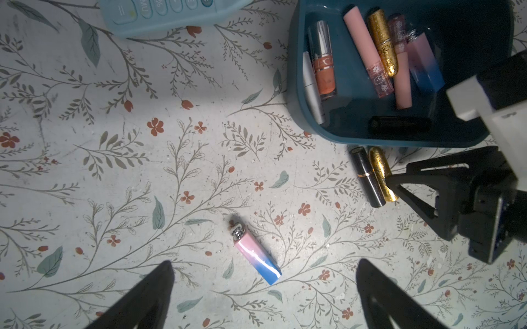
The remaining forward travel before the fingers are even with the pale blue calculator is 150 millimetres.
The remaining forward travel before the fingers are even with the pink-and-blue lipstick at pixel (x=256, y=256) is 83 millimetres.
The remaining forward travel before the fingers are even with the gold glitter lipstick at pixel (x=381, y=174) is 141 millimetres.
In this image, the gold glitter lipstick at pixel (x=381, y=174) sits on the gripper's right.
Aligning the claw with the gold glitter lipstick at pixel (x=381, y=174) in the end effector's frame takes 149 millimetres right and 28 millimetres down.
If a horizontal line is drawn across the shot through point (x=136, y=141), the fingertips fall below it.
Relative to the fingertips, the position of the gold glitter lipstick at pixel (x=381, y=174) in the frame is higher.
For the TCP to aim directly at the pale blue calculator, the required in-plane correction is 86 millimetres left and 127 millimetres up.
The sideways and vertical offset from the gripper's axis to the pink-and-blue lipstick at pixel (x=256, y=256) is 8 millimetres left and 97 millimetres down.
